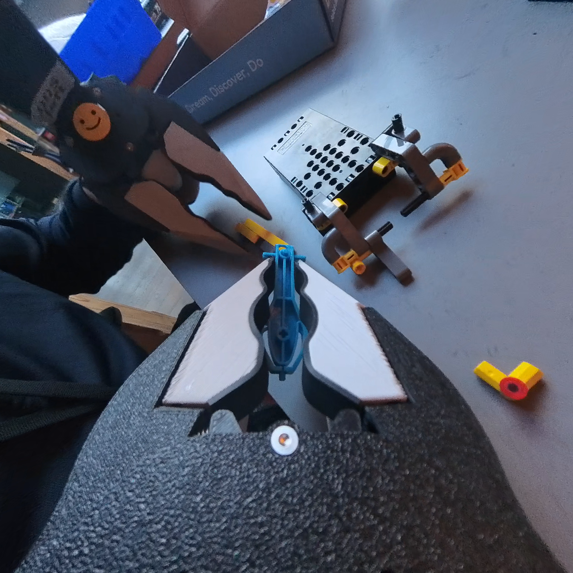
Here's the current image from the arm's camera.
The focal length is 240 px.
Of the two, pixel (385, 69) and pixel (186, 299), which is closest to the camera? Checking pixel (385, 69) against pixel (186, 299), the one with less depth is pixel (385, 69).
Between pixel (427, 154) and pixel (517, 414), which is further from where the shot was taken? Of pixel (517, 414) and pixel (427, 154), the camera is farther from pixel (427, 154).
how far away is pixel (380, 359) from the camera in this shot The image puts pixel (380, 359) at a depth of 75 mm.
Looking at this photo, is pixel (414, 248) farther from the camera than pixel (221, 302)? Yep
